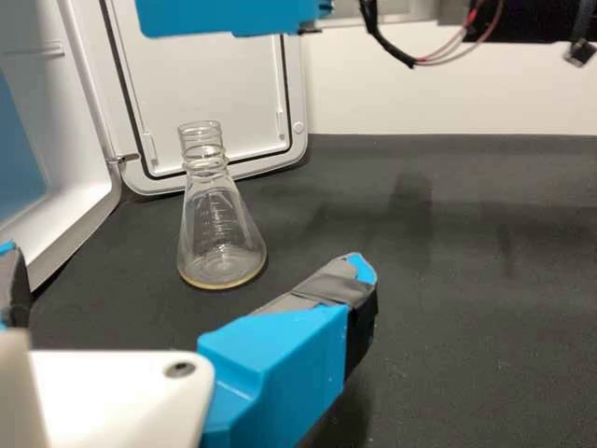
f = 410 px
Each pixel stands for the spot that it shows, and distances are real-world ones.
1. How distant is point <129, 137> from point <530, 153>? Say it as you would aloud.
Fifty-five centimetres.
2. Tell me the distance from the viewpoint to point <431, 223>. Say it as you would aloud.
Forty-four centimetres.
3. Judging from the image, how far is point <431, 223> from point <483, 431>? Say it as you would aloud.
Twenty-five centimetres.
4. Does the camera see point <129, 137> at a greater distance than point <530, 153>?
No.
5. Is point <431, 34> nearer to the camera than point <90, 98>, or the other way round?
Point <90, 98>.
6. Please tell me the depth of point <329, 237> as seen from the camera. Say it as you would aloud.
Forty-three centimetres.
7. how far between point <90, 98> and point <431, 34>
Say it as you would aloud.
Fifty centimetres.
8. Point <483, 431> is how far from the camera? Say it as you would aloud.
Twenty-three centimetres.
